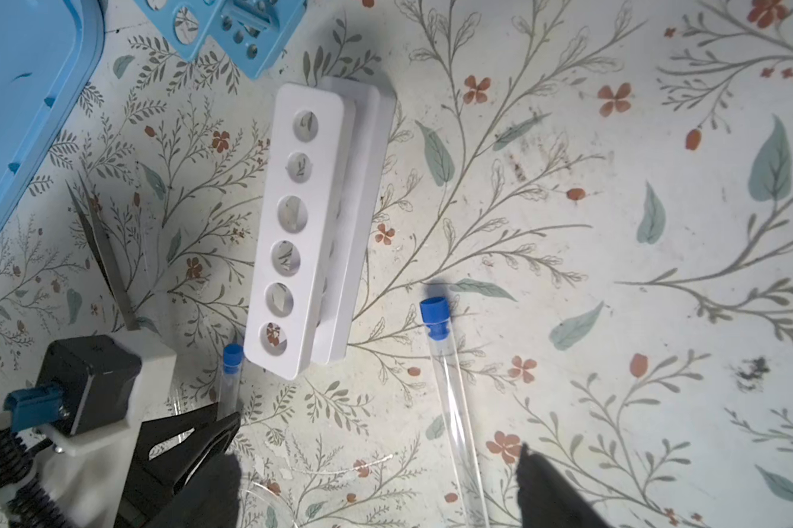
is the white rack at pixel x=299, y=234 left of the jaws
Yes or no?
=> yes
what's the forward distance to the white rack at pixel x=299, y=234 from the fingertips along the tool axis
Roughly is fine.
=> 117 millimeters
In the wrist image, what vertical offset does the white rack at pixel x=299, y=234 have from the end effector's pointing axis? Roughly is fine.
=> up by 5 millimeters
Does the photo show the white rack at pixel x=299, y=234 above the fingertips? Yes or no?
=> yes
